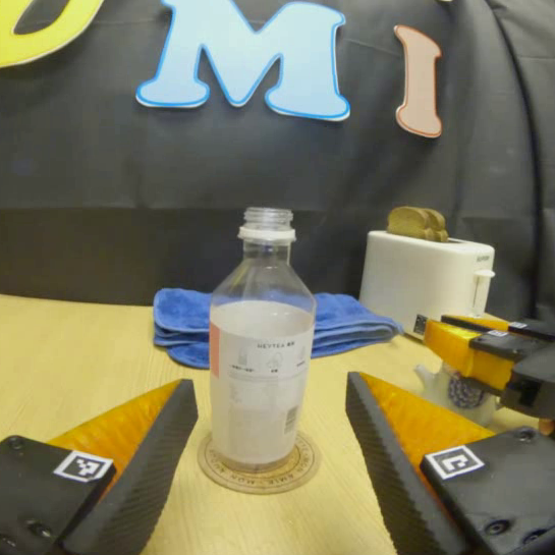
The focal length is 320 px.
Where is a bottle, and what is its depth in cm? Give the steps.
Position in the image: (264, 303)
Edges: (209, 336), (311, 342)
Size in the image = √((311 − 209)² + (342 − 336)²) = 102 px
Actual size ≈ 5.7 cm
Distance from the camera = focal length × actual size ÷ size in the image = 320 × 5.7 ÷ 102 = 17.9 cm
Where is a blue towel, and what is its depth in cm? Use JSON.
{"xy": [349, 327], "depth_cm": 43.2}
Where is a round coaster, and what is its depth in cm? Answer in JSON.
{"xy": [286, 477], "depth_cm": 17.5}
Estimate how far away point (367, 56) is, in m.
0.58
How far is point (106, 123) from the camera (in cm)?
49.5
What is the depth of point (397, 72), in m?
0.59
